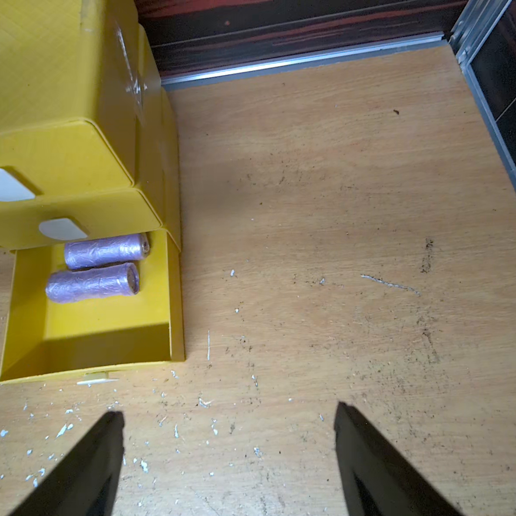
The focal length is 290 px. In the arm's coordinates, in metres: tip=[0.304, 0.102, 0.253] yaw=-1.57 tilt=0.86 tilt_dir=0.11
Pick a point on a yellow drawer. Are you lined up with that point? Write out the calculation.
Yellow drawer: at (111, 333)
Spot straight below the gripper: (252, 398)
Offset right in the picture ~ -0.173 m
Offset up in the picture ~ 0.067 m
Picture right, in the arm's axes = (cos(yaw), sin(yaw)) = (cos(-1.57), sin(-1.57)) = (0.001, -1.000)
Picture up, in the arm's axes = (-sin(yaw), cos(yaw)) = (1.000, 0.001)
Move = offset right * picture right + offset up * picture up = -0.173 * (0.001, -1.000) + 0.067 * (1.000, 0.001) = (0.067, 0.173) m
Goal = tip + move = (0.304, 0.102) + (0.067, 0.173) = (0.371, 0.275) m
Distance to move = sqrt(0.067**2 + 0.173**2) = 0.186 m
Lined up (within 0.02 m)? 0.186 >= 0.02, so no
